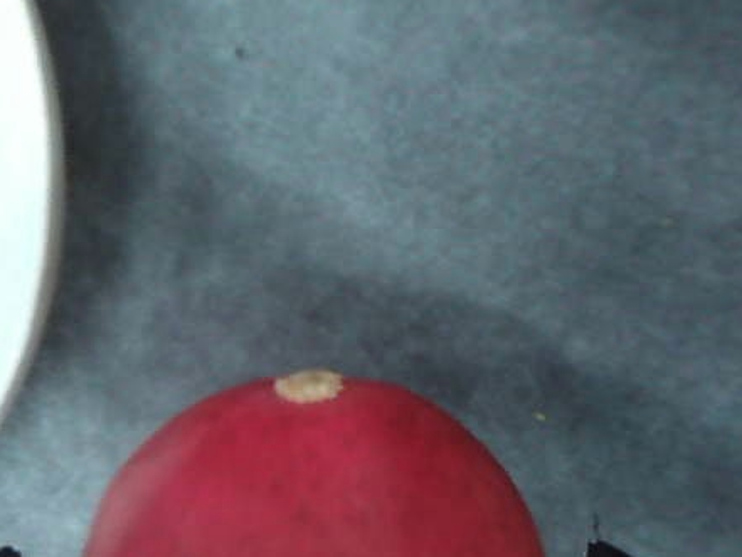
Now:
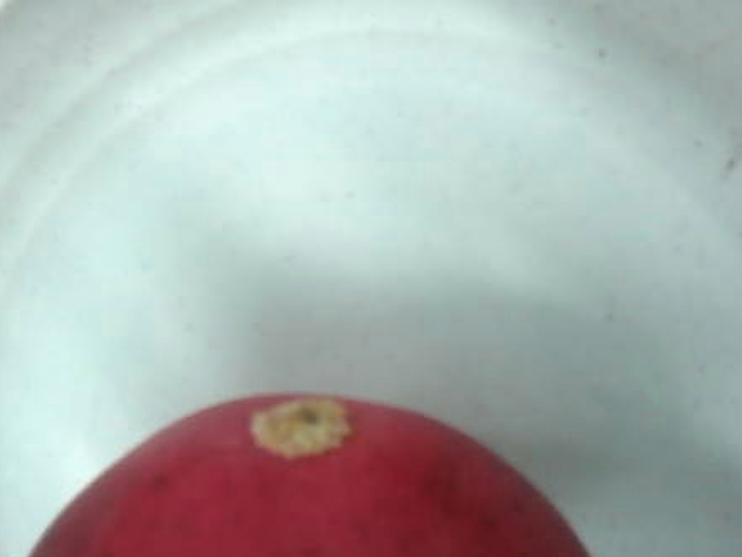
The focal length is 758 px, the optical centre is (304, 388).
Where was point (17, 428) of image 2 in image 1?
out of view
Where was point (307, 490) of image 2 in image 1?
moved
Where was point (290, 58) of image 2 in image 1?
out of view
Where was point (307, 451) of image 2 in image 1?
moved
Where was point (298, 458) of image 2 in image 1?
moved
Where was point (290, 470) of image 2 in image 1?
moved
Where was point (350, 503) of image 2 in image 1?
moved
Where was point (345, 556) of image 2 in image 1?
moved
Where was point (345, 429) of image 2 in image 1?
moved
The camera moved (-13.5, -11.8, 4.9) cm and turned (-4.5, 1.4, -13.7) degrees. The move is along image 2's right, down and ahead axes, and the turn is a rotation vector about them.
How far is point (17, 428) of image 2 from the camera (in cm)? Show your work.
Same point in image 1: out of view, so can't triangulate
Estimated depth: about 15.2 cm
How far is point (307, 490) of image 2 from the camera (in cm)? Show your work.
Same point in image 1: it moved, so can't triangulate
Estimated depth: about 7.7 cm
